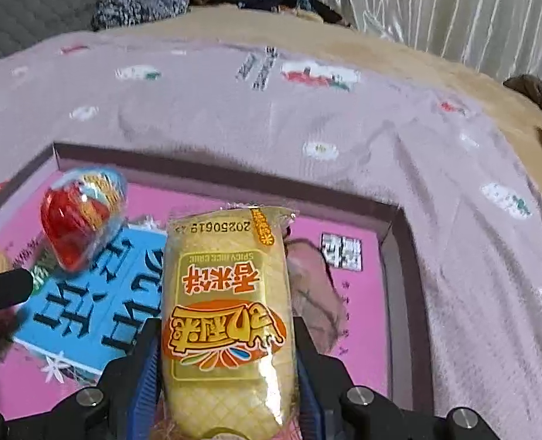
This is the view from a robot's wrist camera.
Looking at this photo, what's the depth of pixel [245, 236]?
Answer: 117 mm
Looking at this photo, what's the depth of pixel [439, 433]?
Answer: 67 mm
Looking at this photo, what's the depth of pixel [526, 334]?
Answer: 220 mm
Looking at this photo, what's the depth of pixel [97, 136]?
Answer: 331 mm
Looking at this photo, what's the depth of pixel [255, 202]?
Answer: 282 mm
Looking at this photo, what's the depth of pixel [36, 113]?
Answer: 361 mm
